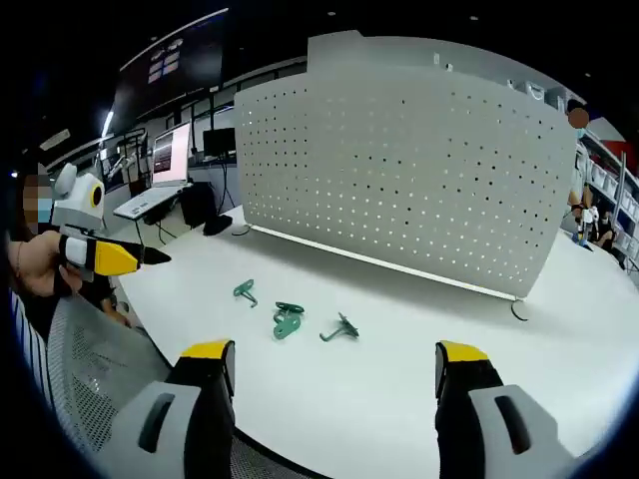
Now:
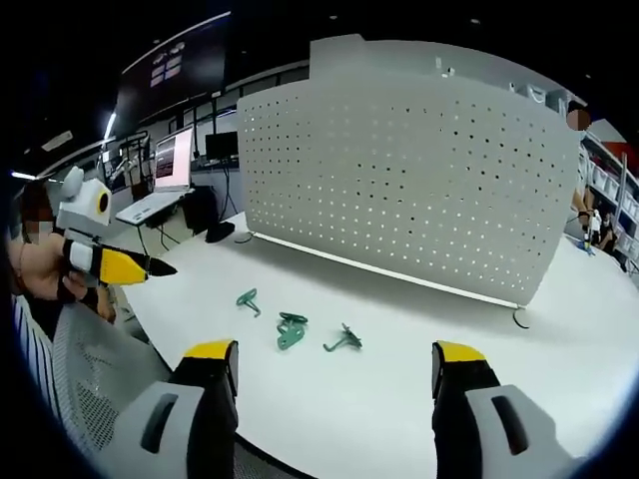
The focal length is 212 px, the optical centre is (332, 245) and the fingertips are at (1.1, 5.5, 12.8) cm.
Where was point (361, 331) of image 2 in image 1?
[357, 321]
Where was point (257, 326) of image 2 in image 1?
[253, 317]
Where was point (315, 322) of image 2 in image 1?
[311, 312]
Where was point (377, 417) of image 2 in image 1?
[375, 409]
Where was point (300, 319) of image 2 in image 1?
[296, 309]
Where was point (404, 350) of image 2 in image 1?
[402, 341]
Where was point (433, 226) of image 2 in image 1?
[430, 216]
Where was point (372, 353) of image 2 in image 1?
[370, 344]
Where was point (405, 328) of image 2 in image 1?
[404, 320]
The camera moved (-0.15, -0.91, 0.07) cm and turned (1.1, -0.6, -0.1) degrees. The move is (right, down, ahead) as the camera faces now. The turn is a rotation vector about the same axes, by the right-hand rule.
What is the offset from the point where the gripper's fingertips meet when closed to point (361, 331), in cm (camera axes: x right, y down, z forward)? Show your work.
In image 1: (357, 321)
Lens distortion: small
Corrected for the turn = (357, 321) rotated by (-1.1, 0.6, 0.1) degrees = (359, 326)
Disparity in y = 326 - 331 = -5 px, too small to triangulate
Estimated depth: about 29.0 cm
Right of the camera: about 4.3 cm
Down from the camera: about 12.7 cm
Offset = (right, down, depth) - fingertips = (4.3, 12.7, 29.0) - (1.1, 5.5, 12.8) = (3.2, 7.2, 16.2) cm
Would closing now pinch that exact spot? no
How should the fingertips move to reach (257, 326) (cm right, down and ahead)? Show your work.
In image 1: (253, 317)
Lens distortion: small
Corrected for the turn = (253, 317) rotated by (-1.1, 0.6, 0.1) degrees = (255, 321)
Disparity in y = 321 - 326 = -5 px, too small to triangulate
Estimated depth: about 29.3 cm
Right of the camera: about -11.5 cm
Down from the camera: about 12.5 cm
Offset = (right, down, depth) - fingertips = (-11.5, 12.5, 29.3) - (1.1, 5.5, 12.8) = (-12.6, 7.0, 16.5) cm
Would closing now pinch that exact spot? no
